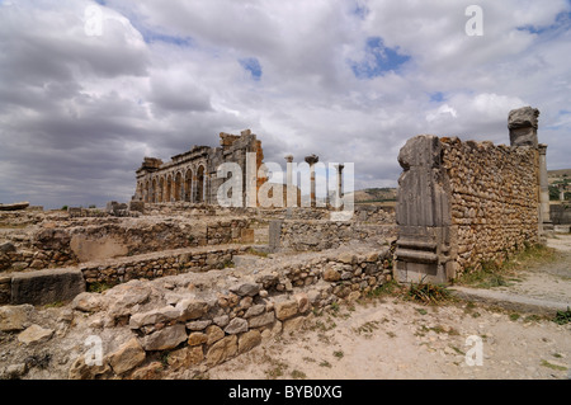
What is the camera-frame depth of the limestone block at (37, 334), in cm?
240.6
